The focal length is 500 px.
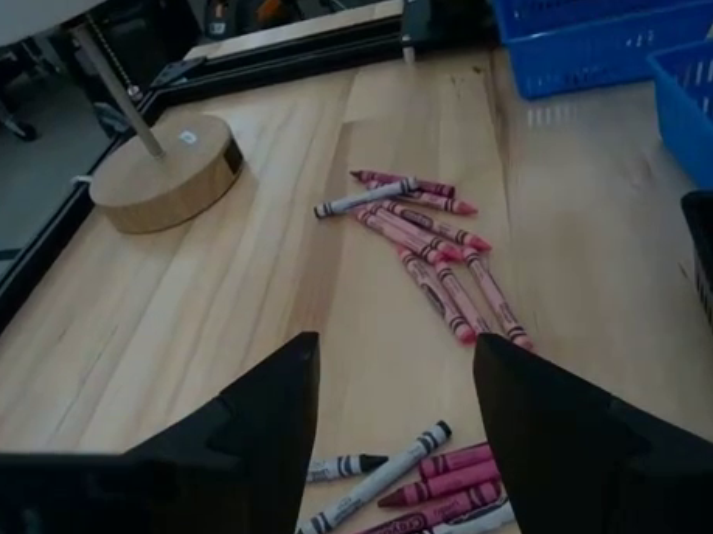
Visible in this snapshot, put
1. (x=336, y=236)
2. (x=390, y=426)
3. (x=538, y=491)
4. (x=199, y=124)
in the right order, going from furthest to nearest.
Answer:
1. (x=199, y=124)
2. (x=336, y=236)
3. (x=390, y=426)
4. (x=538, y=491)

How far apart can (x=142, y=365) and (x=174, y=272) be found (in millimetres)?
85

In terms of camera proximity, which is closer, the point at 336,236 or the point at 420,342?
the point at 420,342

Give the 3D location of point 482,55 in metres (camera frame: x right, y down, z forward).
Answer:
(0.124, -0.209, 0.497)

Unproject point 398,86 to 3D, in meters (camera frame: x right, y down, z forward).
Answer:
(0.042, -0.179, 0.500)

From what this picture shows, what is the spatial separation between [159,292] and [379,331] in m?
0.181

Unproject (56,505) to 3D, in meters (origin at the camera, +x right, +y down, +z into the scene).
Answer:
(-0.021, 0.016, 0.034)

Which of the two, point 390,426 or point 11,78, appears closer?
point 390,426

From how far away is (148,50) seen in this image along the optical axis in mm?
2576

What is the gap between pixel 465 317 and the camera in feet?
0.914

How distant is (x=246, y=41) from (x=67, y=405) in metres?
0.551

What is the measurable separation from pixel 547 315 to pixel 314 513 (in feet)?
0.511

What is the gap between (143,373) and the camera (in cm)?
32.1

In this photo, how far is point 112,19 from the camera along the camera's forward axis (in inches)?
97.81

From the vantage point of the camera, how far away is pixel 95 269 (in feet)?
1.374

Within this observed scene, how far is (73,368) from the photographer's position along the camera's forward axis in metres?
0.341

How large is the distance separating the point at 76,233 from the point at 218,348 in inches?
9.67

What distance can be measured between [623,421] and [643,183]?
0.302 metres

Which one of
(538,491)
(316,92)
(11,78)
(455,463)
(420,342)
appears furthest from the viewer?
(11,78)

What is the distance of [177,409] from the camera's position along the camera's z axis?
293 mm

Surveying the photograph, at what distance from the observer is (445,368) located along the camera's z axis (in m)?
0.265

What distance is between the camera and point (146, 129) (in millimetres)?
443
